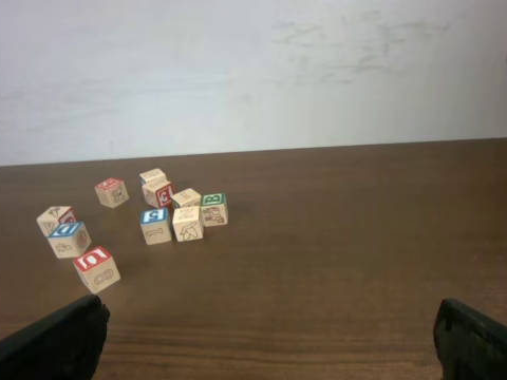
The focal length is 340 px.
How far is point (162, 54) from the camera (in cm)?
55.6
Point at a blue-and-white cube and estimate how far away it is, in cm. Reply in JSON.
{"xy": [68, 238], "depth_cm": 38.7}
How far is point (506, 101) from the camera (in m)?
0.555
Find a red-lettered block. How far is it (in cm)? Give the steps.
Location: (96, 267)
Endpoints: (88, 253), (107, 285)
Apparent span = √((107 - 88)² + (285 - 253)²) = 37 px
Physical span ≈ 3.9 cm
Depth = focal length · physical span / apparent span = 340 · 3.9 / 37 = 35.8 cm
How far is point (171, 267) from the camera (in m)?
0.370
